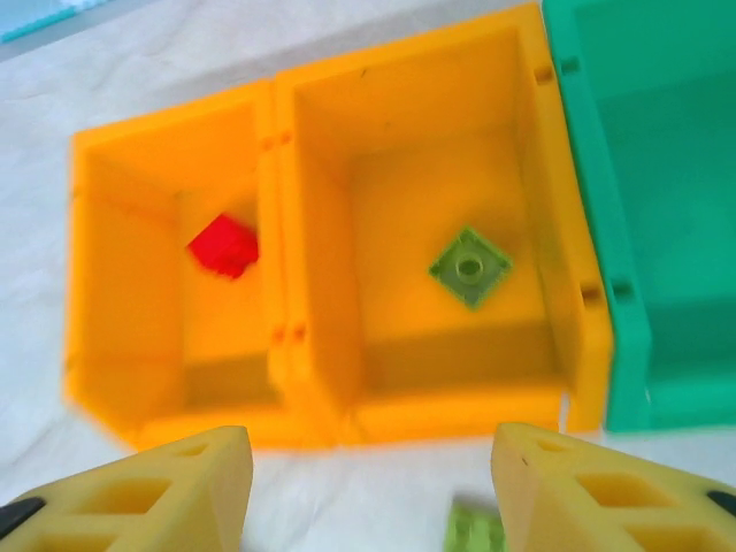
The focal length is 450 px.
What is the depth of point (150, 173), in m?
0.265
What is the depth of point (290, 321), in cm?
18.8
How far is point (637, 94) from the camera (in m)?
0.236
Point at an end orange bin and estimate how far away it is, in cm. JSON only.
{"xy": [420, 138], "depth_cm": 25.8}
